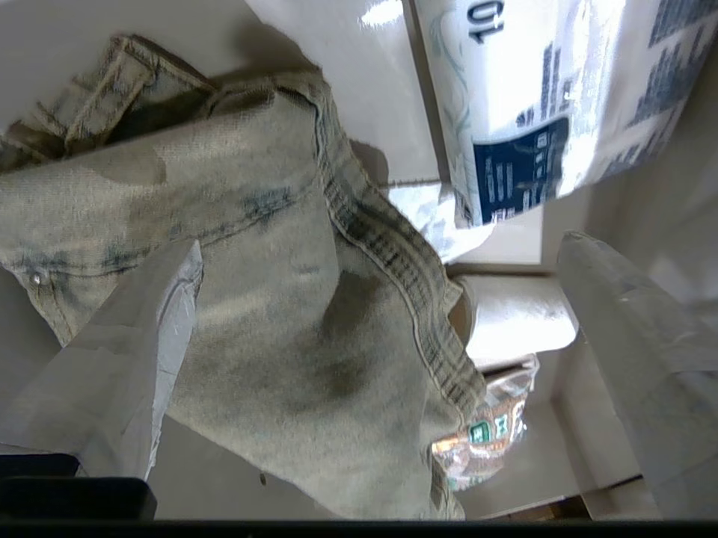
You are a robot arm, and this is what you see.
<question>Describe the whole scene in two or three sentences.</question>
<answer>A faded denim garment lies crumpled across a pale, glossy surface between two grey gripper fingers. Beside it are a white package with a dark blue label, a white cylindrical item and a crinkly clear packet with a green label. Bright light reflects off the shiny surface and the packaging.</answer>
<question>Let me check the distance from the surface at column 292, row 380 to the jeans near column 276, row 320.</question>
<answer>1.0 in</answer>
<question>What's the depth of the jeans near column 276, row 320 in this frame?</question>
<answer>7.7 in</answer>
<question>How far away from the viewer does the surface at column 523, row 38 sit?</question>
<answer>6.4 in</answer>
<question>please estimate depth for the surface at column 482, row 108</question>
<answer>7.3 in</answer>
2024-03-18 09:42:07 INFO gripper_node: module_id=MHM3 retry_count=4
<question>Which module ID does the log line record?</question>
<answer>The log line records the module ID MHM3.</answer>
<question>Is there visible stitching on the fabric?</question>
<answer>Yes, along the seams.</answer>
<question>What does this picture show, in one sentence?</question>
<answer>It shows a close view from a gripper of a worn denim garment lying next to some packaged items on a light, shiny surface.</answer>
